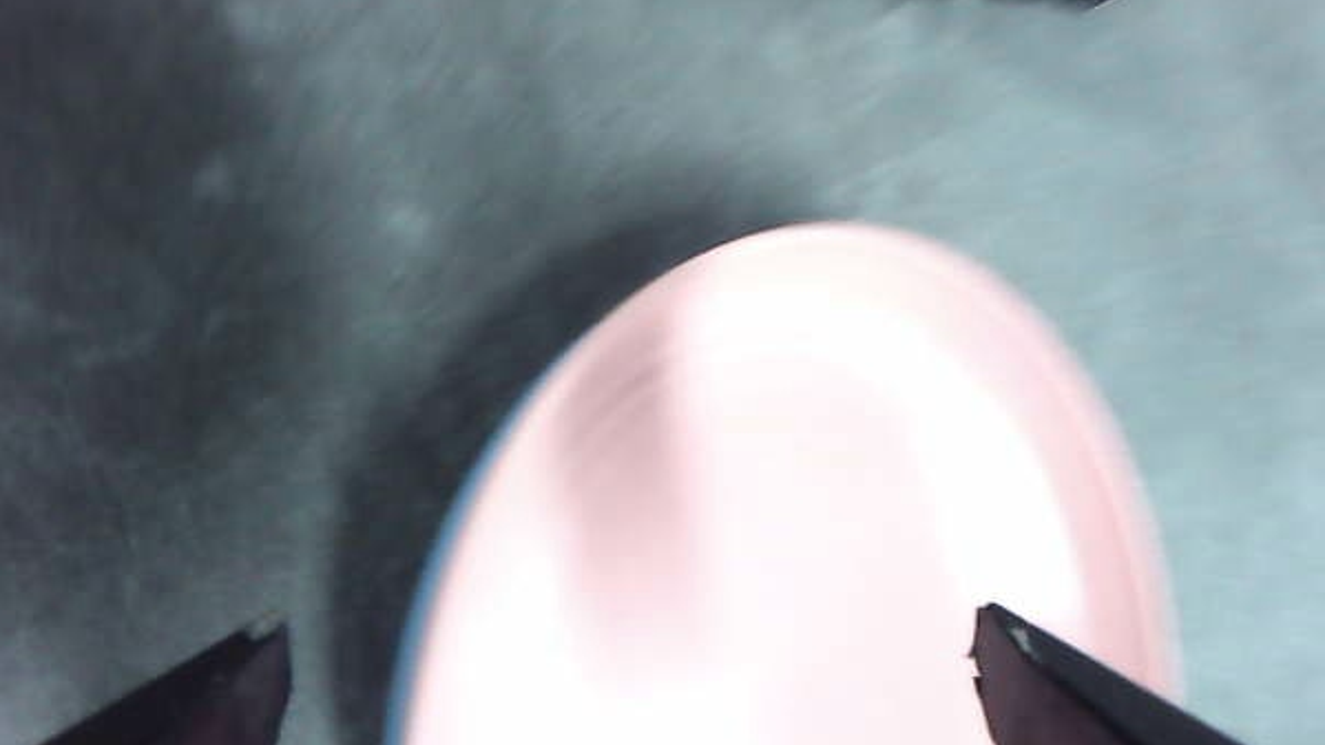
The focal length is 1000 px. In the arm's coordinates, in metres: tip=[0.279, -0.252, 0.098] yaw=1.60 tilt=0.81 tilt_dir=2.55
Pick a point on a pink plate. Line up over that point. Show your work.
Pink plate: at (689, 708)
Spot straight below the gripper: (465, 651)
Error right in the picture ≈ 0.056 m
Error up in the picture ≈ -0.011 m
Picture right, in the arm's axes = (cos(yaw), sin(yaw)) = (cos(1.60), sin(1.60)) = (-0.029, 1.000)
Picture up, in the arm's axes = (-sin(yaw), cos(yaw)) = (-1.000, -0.029)
Move = error right × picture right + error up × picture up = 0.056 × (-0.029, 1.000) + (-0.011) × (-1.000, -0.029) = (0.009, 0.056) m
Goal = tip + move = (0.279, -0.252) + (0.009, 0.056) = (0.288, -0.196) m
Distance to move = √(0.009² + 0.056²) = 0.057 m
Lined up before moving (within 0.02 m)? 0.057 ≥ 0.02, so no
